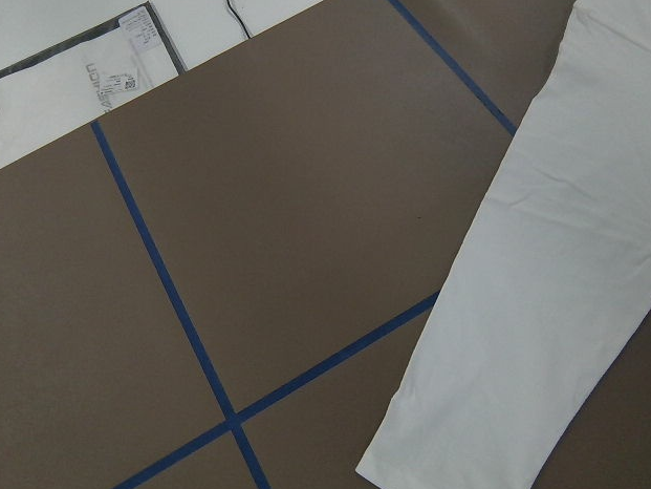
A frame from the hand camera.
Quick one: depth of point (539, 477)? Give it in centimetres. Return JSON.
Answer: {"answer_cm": 40.6}
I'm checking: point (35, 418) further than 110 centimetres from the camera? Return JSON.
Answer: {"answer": false}
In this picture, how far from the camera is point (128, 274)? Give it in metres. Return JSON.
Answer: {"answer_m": 0.513}
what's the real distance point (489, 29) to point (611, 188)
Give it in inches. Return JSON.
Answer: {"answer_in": 9.4}
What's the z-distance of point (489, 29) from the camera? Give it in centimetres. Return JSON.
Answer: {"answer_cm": 58.6}
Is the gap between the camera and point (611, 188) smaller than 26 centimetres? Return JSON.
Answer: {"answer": false}
